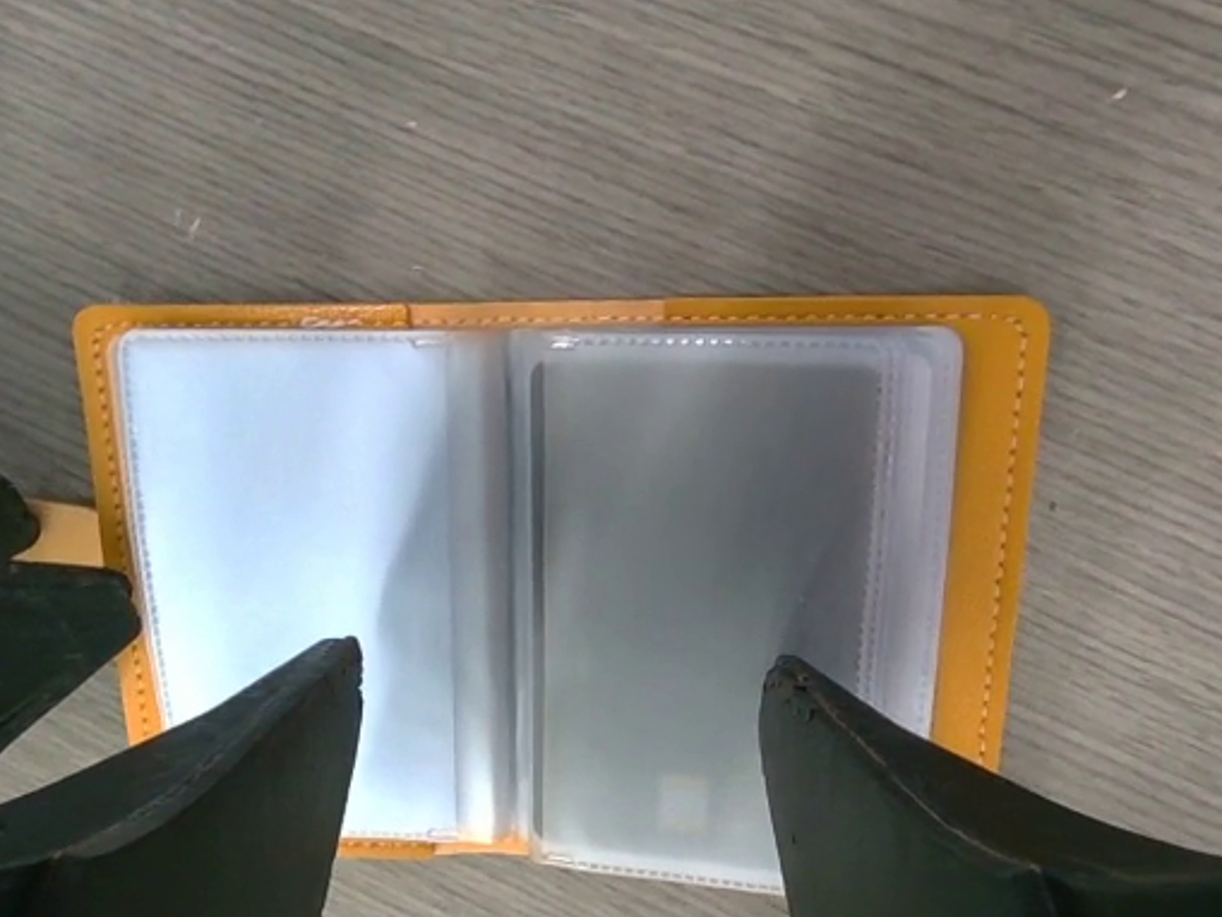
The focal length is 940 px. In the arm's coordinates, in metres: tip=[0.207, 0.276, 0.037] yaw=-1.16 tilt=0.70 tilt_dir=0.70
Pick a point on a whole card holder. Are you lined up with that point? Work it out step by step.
Whole card holder: at (572, 514)
Spot straight below the gripper: (574, 650)
Offset right in the picture ≈ 0.000 m
Offset up in the picture ≈ 0.023 m
Picture right, in the arm's axes = (cos(yaw), sin(yaw)) = (cos(-1.16), sin(-1.16)) = (0.399, -0.917)
Picture up, in the arm's axes = (-sin(yaw), cos(yaw)) = (0.917, 0.399)
Move = offset right × picture right + offset up × picture up = 0.000 × (0.399, -0.917) + 0.023 × (0.917, 0.399) = (0.021, 0.009) m
Target = tip + move = (0.207, 0.276) + (0.021, 0.009) = (0.228, 0.285) m
Distance to move = √(0.021² + 0.009²) = 0.023 m
Lined up (within 0.02 m)? 0.023 ≥ 0.02, so no
